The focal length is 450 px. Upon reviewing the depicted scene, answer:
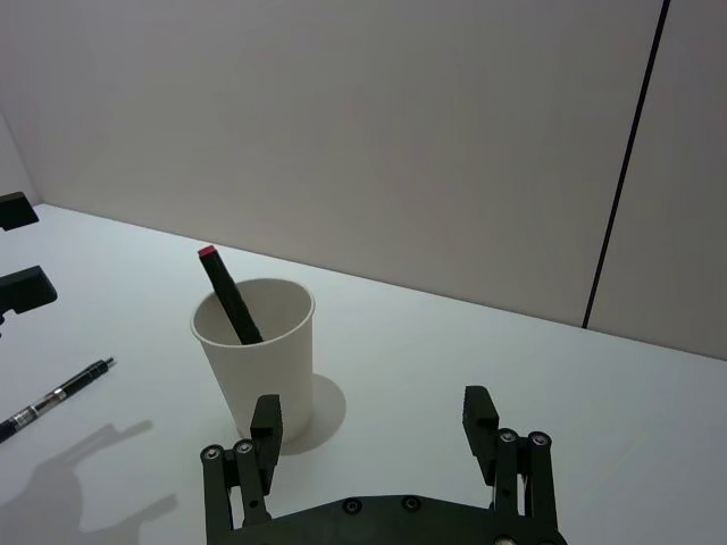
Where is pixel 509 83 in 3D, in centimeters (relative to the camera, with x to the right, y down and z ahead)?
(13.1, -16.7, 39.2)

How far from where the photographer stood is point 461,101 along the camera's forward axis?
41.8 cm

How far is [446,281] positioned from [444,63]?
0.232 metres

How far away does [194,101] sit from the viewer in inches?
21.85

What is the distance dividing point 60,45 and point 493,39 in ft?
1.919

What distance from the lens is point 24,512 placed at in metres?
0.326

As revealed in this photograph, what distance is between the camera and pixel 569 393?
398 mm

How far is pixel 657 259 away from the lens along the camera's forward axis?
40.4 centimetres

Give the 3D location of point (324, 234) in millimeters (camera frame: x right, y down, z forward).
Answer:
(-47, -49, 568)

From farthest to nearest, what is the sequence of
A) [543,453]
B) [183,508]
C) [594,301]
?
[594,301], [183,508], [543,453]

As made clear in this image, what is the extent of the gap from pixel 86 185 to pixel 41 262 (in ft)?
0.557

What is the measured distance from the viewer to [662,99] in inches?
13.68

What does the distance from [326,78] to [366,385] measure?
315 mm

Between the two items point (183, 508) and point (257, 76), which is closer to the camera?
point (183, 508)

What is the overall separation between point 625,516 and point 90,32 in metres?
0.768

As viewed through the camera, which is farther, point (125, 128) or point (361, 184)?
point (125, 128)

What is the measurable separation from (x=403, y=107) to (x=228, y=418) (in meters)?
0.338

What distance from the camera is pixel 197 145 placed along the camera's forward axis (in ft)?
1.937

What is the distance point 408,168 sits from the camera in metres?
0.475

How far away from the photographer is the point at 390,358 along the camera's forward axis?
17.53 inches

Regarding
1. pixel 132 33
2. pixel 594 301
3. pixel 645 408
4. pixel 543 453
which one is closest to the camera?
pixel 543 453

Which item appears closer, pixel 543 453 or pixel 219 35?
pixel 543 453

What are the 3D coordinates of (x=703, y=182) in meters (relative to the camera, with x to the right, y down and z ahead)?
(0.278, -0.074, 0.360)
